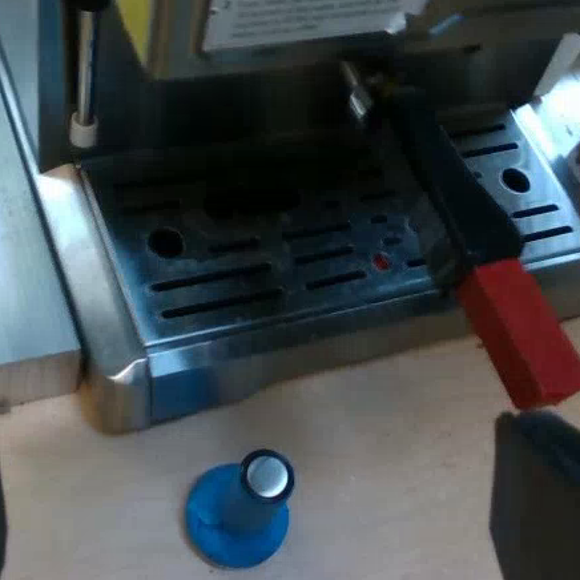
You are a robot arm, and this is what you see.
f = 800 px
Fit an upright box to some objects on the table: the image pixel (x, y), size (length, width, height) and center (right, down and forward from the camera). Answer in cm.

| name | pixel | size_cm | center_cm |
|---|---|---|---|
| metal bar | [87, 20] | [0.9, 0.5, 16.0] | [-10.1, -7.0, 38.5] |
| blue tamper | [237, 515] | [4.8, 3.9, 7.1] | [-2.2, 9.9, 36.4] |

